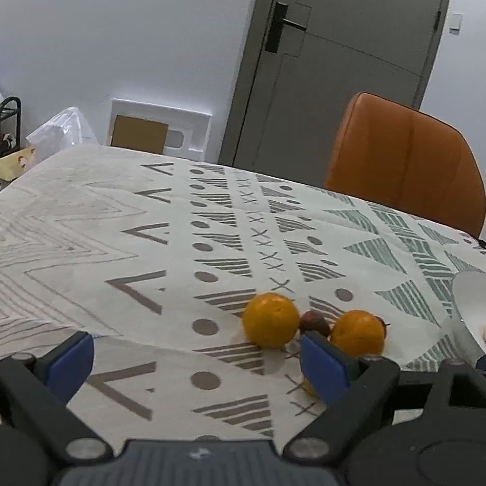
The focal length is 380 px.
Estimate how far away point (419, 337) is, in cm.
29.7
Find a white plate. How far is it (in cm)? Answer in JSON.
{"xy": [485, 298], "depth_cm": 34.1}
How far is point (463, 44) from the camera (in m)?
1.195
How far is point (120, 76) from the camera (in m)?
1.591
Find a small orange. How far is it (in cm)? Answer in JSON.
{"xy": [272, 315], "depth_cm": 24.9}
